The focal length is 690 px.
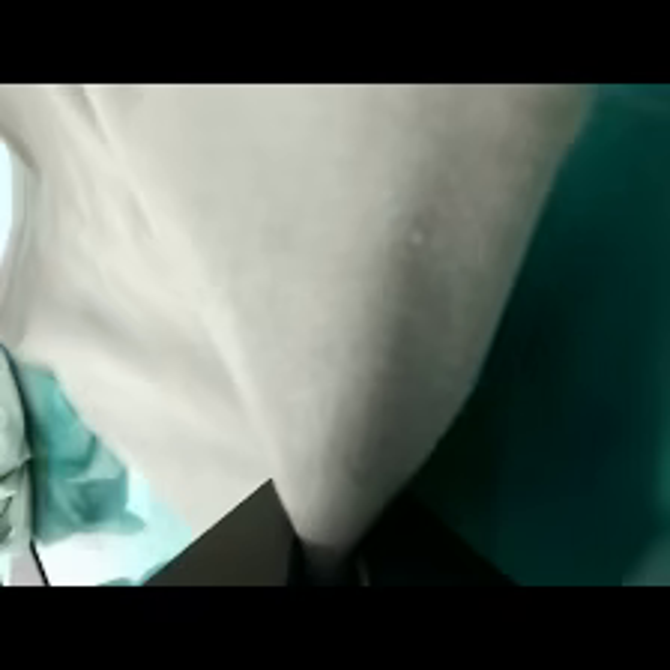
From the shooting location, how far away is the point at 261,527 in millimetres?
122

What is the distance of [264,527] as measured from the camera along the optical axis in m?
0.12

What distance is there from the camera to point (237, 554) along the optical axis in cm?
11.1
